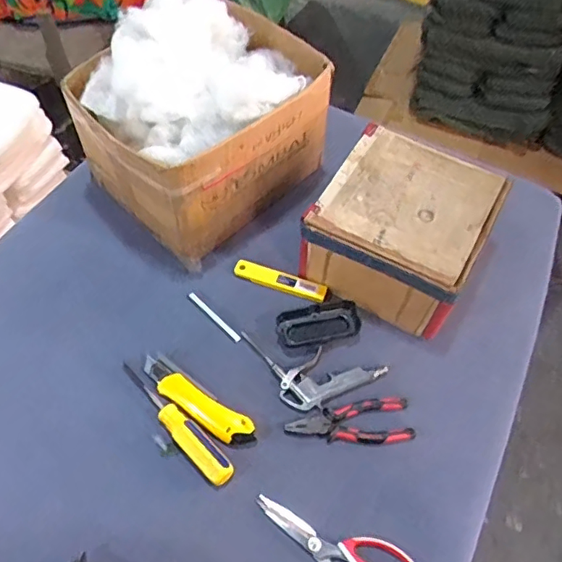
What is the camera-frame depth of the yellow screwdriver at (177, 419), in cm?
66.9
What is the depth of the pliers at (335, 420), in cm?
68.3
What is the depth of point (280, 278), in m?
0.791
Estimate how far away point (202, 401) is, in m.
0.678
